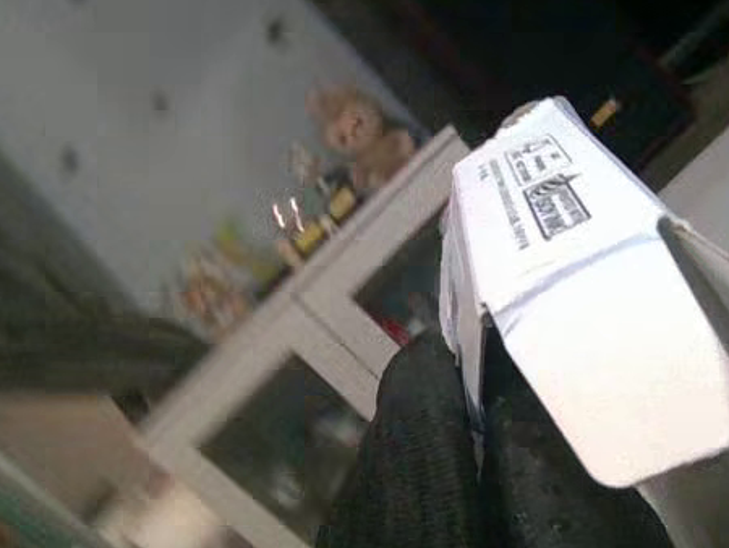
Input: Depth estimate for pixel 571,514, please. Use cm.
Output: 5.8 cm.
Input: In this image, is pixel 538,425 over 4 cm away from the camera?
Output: Yes.
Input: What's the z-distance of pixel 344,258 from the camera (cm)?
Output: 103.4 cm.
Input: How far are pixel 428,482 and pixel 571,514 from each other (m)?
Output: 0.014 m.
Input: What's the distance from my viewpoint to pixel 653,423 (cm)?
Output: 6.0 cm.
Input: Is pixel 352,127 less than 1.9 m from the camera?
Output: Yes.
